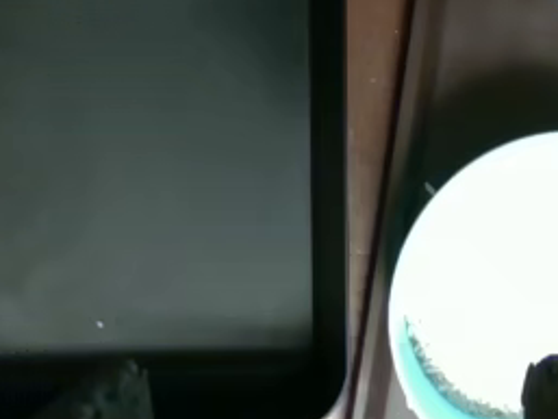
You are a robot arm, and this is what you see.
What's the depth to the spot at pixel (66,300) in centimeters? No need to be exact. Number only.
Answer:
28
Is the spot at pixel (16,394) less than 10 cm from the camera?
Answer:
No
How far does the spot at pixel (205,140) lie from the point of view of this shot in centimeters? No need to be exact. Number only.
Answer:
27
how far away is the spot at pixel (413,198) from the camera in this shot
(in centimeters) No need to be exact. Number only.
Answer:
27
how far away is the spot at pixel (435,146) from the camera in this shot
(in centimeters) No need to be exact. Number only.
Answer:
27
Say the depth of the spot at pixel (187,287). (in centimeters) No need to be exact. Number only.
Answer:
28
What's the as-the-crow-flies distance from the spot at pixel (187,287) to the spot at pixel (433,289) in centimeters? No need to be exact. Number only.
Answer:
9
Is the spot at pixel (433,289) nearer than 60 cm to the camera or not?
Answer:
Yes
